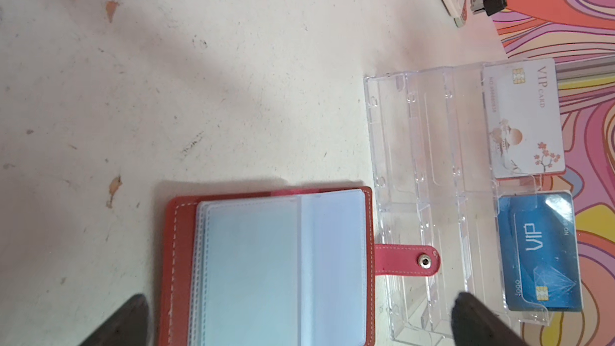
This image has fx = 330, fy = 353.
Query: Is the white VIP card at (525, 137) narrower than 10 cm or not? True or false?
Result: True
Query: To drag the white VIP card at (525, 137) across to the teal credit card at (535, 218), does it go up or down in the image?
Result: down
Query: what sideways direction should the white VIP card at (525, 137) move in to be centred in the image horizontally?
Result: left
